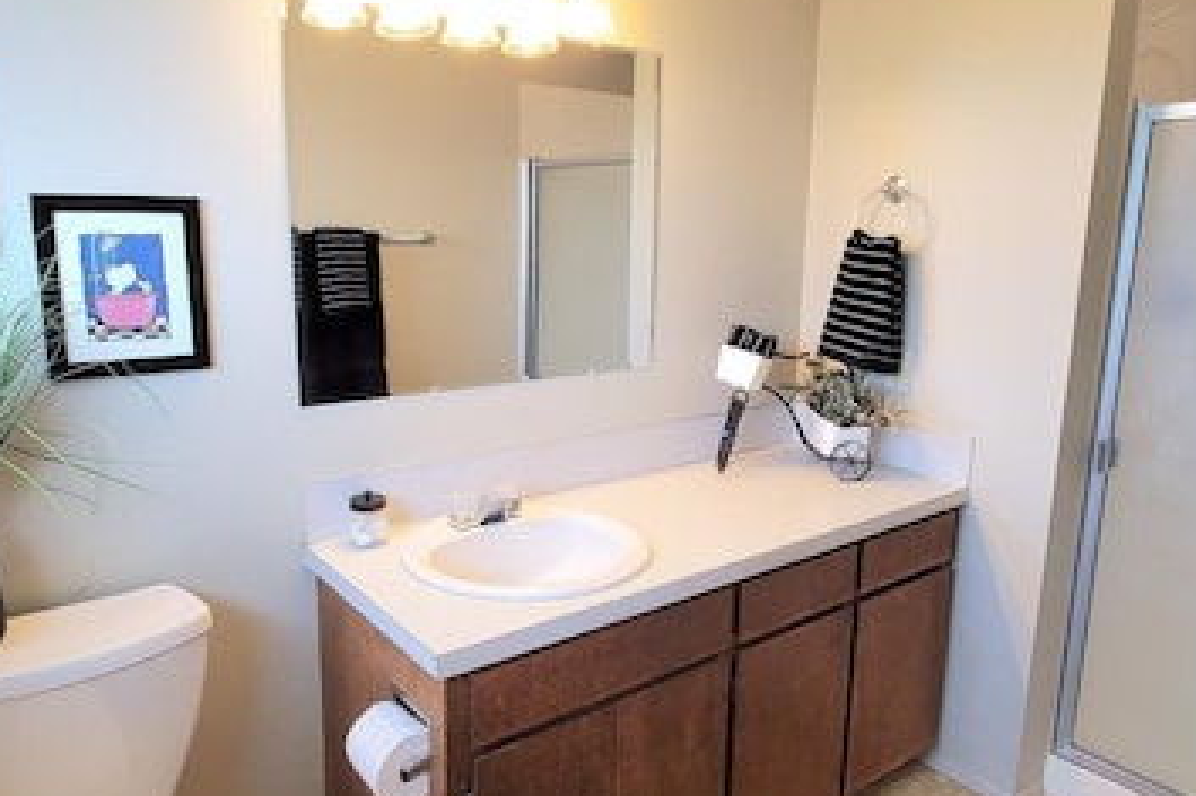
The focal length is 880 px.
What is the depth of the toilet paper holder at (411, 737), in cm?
144.4
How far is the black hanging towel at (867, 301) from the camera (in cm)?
227.5
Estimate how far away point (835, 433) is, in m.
2.264
